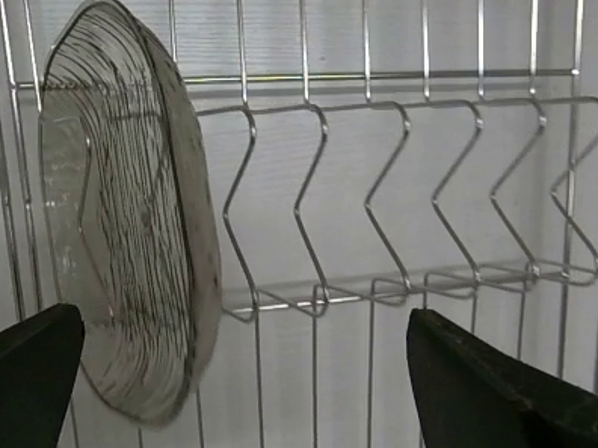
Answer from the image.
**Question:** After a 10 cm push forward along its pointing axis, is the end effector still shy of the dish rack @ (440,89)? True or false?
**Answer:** True

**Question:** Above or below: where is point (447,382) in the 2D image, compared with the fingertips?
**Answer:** Below

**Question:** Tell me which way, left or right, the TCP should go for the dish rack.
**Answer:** Right

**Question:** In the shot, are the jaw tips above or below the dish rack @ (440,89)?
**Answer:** Below

